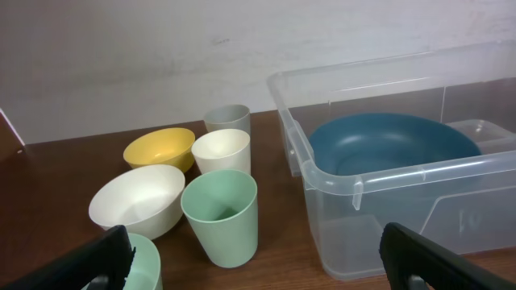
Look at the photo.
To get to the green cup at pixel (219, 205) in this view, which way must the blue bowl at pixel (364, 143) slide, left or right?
left
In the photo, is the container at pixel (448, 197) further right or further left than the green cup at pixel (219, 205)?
right
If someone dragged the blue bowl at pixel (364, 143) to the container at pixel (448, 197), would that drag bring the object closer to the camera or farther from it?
closer
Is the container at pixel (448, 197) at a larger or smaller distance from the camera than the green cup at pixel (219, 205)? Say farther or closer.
closer
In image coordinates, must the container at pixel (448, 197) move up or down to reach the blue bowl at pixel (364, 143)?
up
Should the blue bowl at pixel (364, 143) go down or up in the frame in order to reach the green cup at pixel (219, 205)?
down
